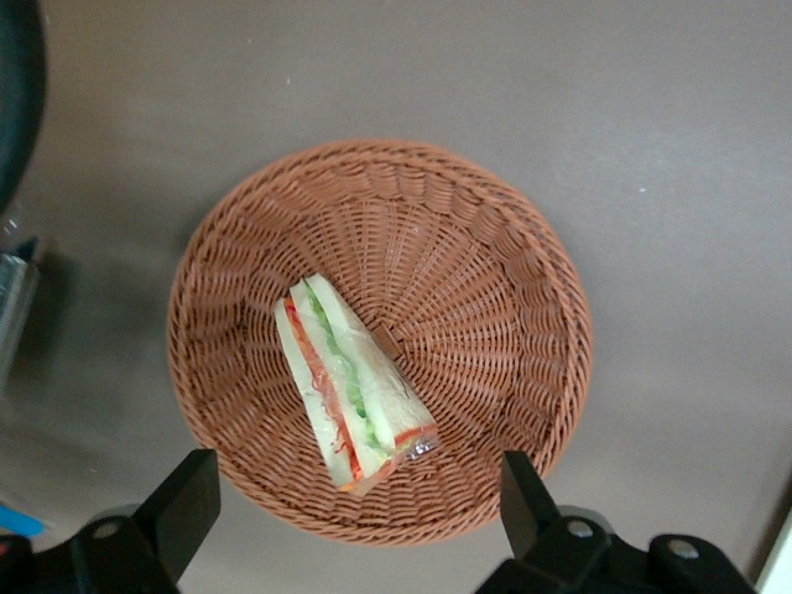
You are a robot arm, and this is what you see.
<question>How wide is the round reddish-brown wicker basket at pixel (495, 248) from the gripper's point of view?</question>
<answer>approx. 11.4 inches</answer>
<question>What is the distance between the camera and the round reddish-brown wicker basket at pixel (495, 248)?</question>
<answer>approx. 13.4 inches</answer>
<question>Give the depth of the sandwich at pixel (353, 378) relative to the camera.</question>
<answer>approx. 11.6 inches</answer>
